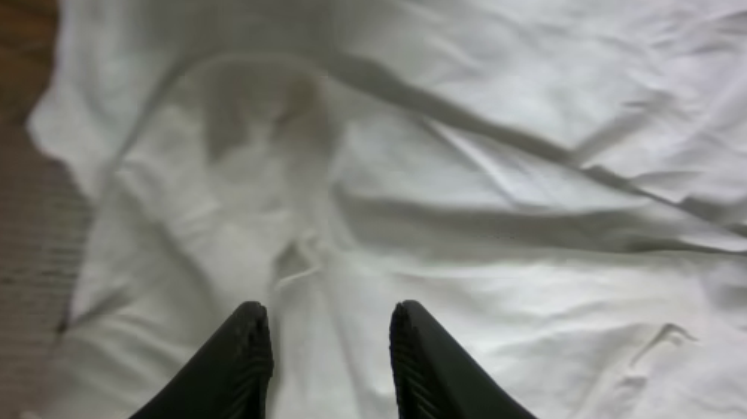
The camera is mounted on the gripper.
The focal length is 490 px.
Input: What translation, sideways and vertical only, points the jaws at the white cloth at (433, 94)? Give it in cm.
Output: Right: 3.6 cm, up: 1.6 cm.
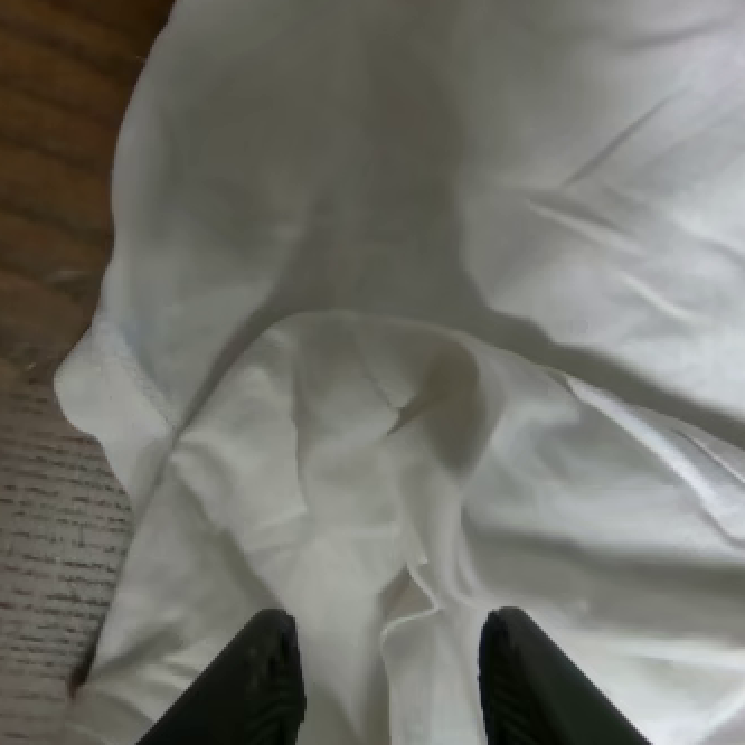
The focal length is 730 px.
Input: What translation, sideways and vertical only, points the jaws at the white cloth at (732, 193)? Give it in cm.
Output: Right: 8.1 cm, up: 3.8 cm.
